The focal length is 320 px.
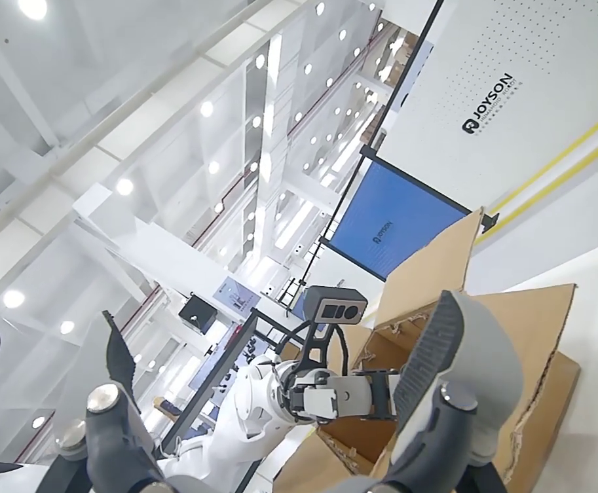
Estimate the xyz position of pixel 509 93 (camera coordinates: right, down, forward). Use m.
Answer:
(1.208, -0.870, 1.901)

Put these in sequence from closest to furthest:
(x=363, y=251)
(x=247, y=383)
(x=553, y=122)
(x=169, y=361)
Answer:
1. (x=247, y=383)
2. (x=553, y=122)
3. (x=363, y=251)
4. (x=169, y=361)

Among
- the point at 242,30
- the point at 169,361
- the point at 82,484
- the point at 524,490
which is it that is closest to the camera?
the point at 82,484

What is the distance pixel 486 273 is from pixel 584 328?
6.772 ft

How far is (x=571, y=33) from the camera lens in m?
1.56

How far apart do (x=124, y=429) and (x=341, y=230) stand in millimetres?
3472

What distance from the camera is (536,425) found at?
32.6 centimetres

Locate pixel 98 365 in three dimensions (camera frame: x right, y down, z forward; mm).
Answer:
(-59, 35, 87)

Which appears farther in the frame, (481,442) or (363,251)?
(363,251)

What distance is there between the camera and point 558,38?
5.284 ft

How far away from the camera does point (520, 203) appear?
2.24 metres

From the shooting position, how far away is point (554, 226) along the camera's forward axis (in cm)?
176.8

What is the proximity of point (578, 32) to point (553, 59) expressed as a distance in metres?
0.15

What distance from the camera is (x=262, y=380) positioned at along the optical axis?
1.331 feet

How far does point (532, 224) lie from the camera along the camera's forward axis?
199.2 centimetres

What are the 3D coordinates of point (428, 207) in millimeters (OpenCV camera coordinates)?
(1061, -291, 2714)

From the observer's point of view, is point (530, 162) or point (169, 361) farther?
point (169, 361)

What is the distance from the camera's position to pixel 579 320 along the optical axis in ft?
1.29

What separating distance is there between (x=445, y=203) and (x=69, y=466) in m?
2.83

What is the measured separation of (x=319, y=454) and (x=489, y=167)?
2.38m

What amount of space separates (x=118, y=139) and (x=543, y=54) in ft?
13.88

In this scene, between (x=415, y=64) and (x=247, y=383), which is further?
(x=415, y=64)

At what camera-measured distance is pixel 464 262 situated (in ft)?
1.30
